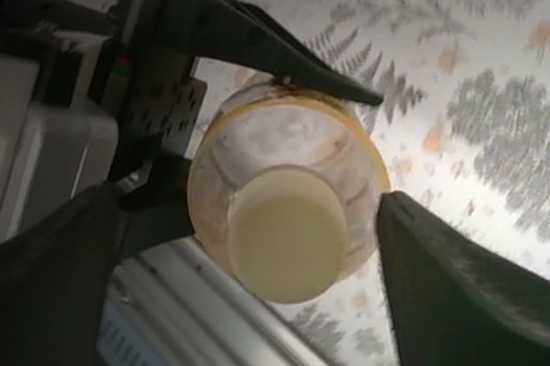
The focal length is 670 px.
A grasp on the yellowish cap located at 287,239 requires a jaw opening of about 3 cm.
